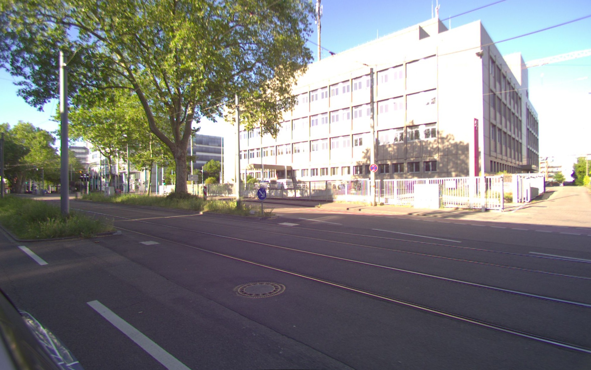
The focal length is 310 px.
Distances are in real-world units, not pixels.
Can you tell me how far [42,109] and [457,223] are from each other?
24.9 m

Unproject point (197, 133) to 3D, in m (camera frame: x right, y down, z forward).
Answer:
(-10.77, -5.71, 35.43)

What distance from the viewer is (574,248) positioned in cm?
721

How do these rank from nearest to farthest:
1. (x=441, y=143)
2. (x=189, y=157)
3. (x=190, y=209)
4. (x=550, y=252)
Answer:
(x=550, y=252)
(x=190, y=209)
(x=189, y=157)
(x=441, y=143)

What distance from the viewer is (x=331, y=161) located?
180ft

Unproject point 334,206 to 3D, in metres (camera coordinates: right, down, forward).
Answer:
(3.57, 1.76, 25.07)

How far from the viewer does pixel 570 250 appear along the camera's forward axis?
7117 millimetres

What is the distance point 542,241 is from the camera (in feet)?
27.1

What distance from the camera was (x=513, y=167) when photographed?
192 ft

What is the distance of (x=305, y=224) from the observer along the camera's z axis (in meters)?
12.6

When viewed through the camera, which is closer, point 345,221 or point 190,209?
point 345,221

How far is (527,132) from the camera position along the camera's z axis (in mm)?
74687

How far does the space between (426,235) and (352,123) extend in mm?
44967

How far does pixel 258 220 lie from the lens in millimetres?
14008

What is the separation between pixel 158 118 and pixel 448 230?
93.3ft

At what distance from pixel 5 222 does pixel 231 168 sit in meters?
63.2

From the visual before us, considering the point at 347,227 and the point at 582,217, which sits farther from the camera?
the point at 582,217

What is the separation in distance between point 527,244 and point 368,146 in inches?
1726

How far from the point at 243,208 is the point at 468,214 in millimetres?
11943

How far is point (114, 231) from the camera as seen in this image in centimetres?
992

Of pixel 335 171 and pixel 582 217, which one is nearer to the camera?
pixel 582 217

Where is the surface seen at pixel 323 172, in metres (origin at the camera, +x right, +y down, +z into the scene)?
(6.40, -2.16, 61.48)

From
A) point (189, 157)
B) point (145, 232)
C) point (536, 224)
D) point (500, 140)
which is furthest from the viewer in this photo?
point (500, 140)
